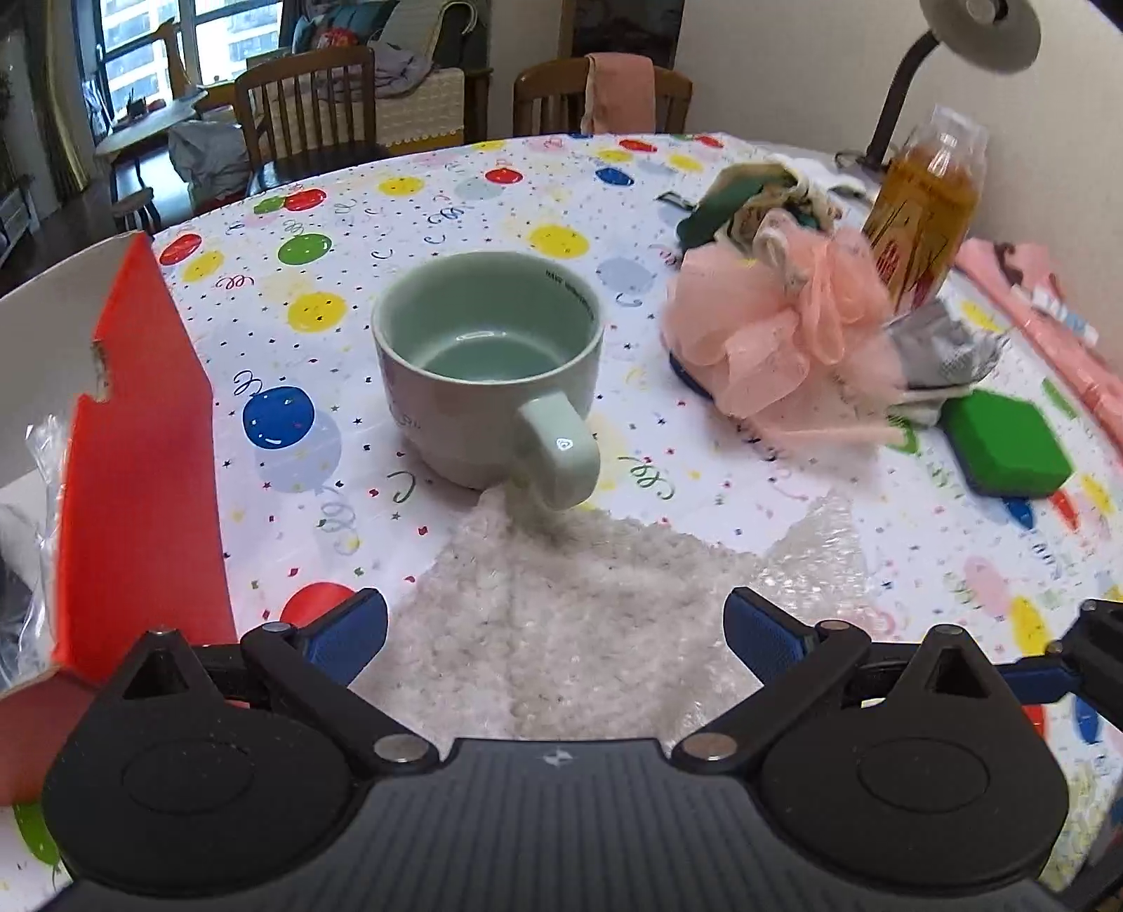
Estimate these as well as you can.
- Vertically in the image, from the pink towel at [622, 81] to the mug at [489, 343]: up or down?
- down
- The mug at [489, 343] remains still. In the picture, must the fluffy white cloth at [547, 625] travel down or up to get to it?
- up
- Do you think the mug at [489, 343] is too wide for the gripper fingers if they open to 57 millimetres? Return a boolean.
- true
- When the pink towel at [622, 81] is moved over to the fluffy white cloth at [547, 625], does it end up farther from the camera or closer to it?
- closer
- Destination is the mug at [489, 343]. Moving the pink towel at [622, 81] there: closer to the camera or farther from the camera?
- closer
